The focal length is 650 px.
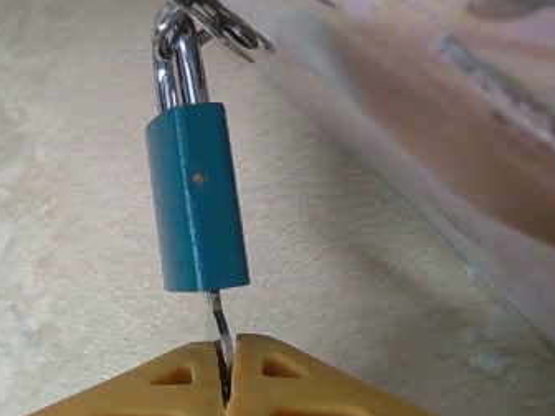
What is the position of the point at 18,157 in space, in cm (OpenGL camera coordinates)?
(-7.0, 1.4, -17.1)

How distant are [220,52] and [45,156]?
0.179ft

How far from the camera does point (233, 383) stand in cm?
8.0

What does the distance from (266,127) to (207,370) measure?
7.1cm

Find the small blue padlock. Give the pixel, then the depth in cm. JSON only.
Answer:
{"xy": [197, 195], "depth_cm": 8.2}

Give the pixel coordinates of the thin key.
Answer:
(222, 327)

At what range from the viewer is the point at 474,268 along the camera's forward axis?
4.46 inches

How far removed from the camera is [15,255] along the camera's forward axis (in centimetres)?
15.9

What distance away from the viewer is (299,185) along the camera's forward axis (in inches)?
5.32

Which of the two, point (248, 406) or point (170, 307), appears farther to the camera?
point (170, 307)

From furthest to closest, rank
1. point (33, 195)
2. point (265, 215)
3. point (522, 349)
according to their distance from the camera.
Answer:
point (33, 195) → point (265, 215) → point (522, 349)

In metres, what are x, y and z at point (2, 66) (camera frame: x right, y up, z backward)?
(-0.084, 0.043, -0.189)

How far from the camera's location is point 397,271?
4.78 inches

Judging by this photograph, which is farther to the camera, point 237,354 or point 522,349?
point 522,349

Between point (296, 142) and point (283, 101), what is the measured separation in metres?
0.011

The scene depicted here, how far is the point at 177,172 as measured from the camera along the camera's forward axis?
0.272ft

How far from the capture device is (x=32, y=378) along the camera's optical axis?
0.144 metres

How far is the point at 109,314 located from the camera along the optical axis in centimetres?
14.2
